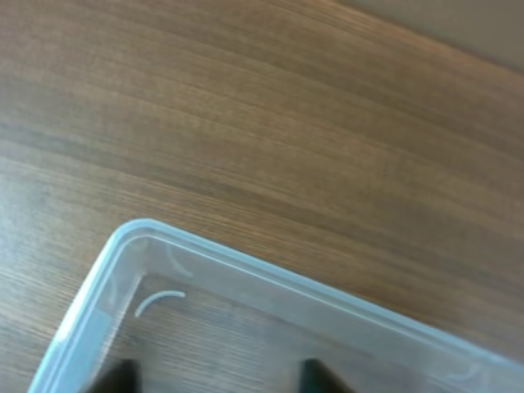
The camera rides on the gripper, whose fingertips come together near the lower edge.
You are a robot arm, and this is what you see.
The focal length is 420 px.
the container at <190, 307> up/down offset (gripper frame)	11.5 centimetres down
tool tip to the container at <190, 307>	21.7 centimetres
